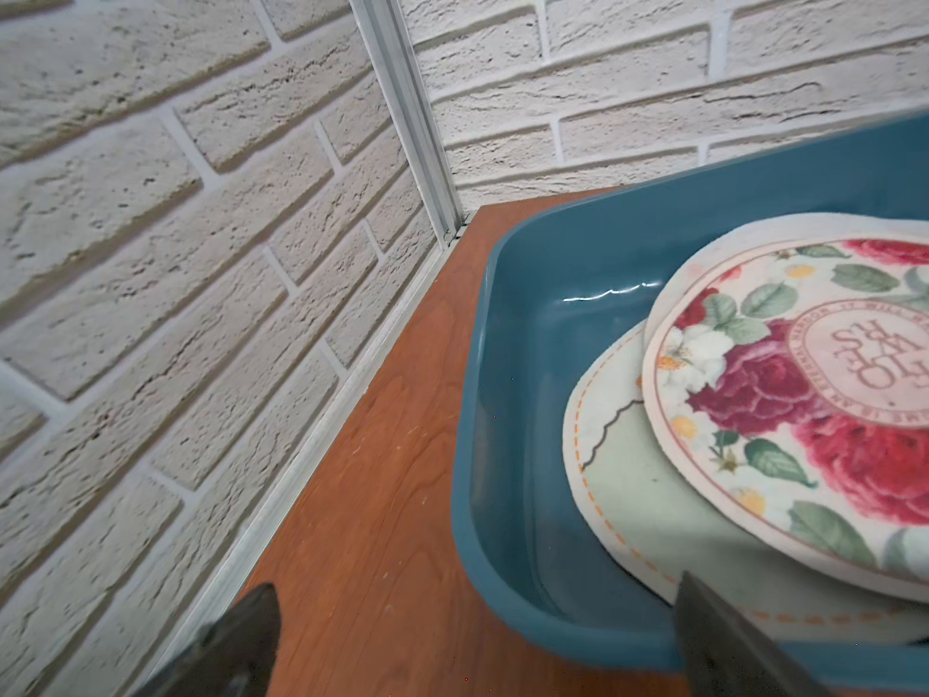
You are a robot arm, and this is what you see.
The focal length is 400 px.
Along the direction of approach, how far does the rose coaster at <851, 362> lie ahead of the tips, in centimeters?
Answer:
approximately 9.8 centimeters
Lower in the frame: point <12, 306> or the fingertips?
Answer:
the fingertips
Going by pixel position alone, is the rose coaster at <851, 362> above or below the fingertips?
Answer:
above
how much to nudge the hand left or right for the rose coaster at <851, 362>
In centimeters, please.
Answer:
right by 16.6 centimeters
